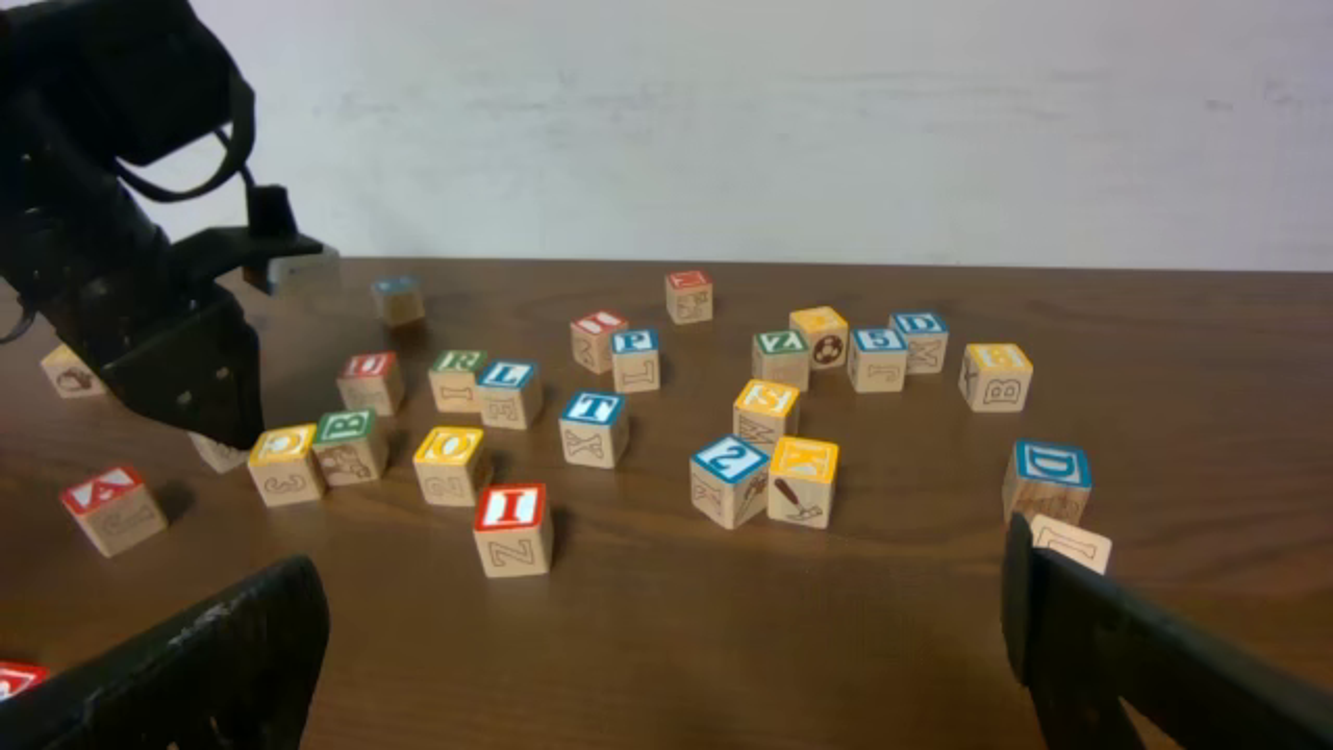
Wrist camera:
**Question:** The wooden cube at (109,503) gets reached by a sideways scan starting at the image centre if the scan goes which way, left or right?
**Answer:** left

**Question:** Imagine looking back at the camera from the far side of the scene. Would the J-marked block at (730,467) be on your right or left compared to the wooden cube at (109,503)?
**Answer:** left

